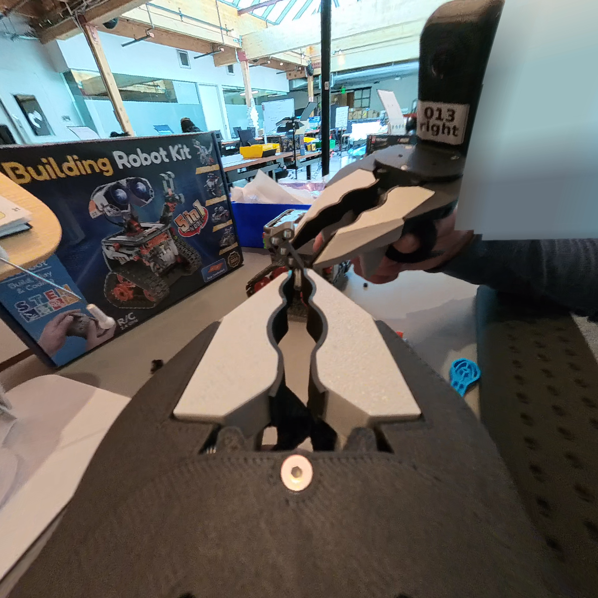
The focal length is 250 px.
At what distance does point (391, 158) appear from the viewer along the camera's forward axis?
0.207 m

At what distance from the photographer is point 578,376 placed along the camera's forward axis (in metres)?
0.233

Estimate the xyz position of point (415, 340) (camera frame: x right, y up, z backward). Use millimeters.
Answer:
(144, -51, -312)

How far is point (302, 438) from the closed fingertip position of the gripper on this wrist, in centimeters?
15.4

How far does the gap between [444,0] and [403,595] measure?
7.331 m

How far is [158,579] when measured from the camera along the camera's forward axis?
3.8cm

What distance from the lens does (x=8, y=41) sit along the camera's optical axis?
4489 mm

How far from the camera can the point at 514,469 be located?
6.93 inches

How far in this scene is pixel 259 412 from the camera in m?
0.069

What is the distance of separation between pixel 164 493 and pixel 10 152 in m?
0.350

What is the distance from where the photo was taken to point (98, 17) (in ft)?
13.810

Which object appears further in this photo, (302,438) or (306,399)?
(306,399)

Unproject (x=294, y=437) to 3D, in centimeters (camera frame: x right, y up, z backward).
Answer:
(-0.4, -12.0, -21.8)

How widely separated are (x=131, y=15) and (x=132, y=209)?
7.146 m

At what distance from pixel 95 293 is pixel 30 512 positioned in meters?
0.215

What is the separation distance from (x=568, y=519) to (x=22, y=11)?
27.647ft

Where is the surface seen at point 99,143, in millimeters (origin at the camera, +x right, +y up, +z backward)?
(-224, 175, -282)

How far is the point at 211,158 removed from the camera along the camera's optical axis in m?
0.396

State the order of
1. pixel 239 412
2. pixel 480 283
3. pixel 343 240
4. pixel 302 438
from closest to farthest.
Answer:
pixel 239 412, pixel 343 240, pixel 302 438, pixel 480 283

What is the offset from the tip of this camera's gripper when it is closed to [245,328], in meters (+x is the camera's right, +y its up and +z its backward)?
(-0.020, -0.026, 0.060)

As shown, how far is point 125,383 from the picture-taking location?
0.918 ft

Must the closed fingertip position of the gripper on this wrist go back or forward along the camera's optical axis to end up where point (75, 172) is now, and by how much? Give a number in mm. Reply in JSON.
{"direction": "forward", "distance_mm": 120}

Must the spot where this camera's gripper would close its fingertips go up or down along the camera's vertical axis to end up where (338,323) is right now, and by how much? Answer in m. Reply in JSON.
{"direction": "down", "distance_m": 0.025}

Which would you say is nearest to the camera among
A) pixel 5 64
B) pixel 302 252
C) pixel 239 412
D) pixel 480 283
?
pixel 239 412

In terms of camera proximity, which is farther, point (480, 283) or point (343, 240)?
point (480, 283)

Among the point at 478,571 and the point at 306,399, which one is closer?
the point at 478,571

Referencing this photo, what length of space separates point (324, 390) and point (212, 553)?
3.9 centimetres
